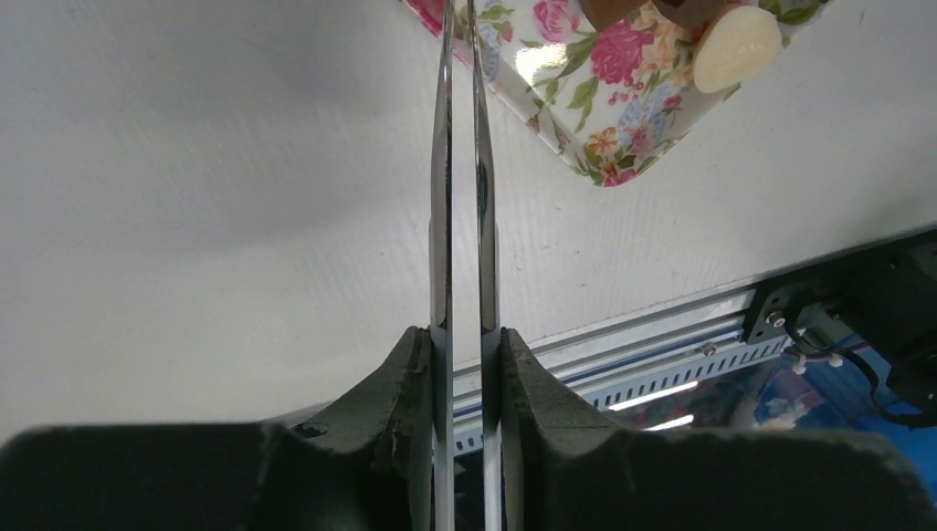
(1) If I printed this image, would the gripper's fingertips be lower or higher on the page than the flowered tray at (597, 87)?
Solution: lower
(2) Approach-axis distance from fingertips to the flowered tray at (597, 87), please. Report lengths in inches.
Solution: 4.3 inches
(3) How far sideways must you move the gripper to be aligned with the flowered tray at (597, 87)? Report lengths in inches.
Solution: 2.1 inches right
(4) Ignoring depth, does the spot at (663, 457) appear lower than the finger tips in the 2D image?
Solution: yes
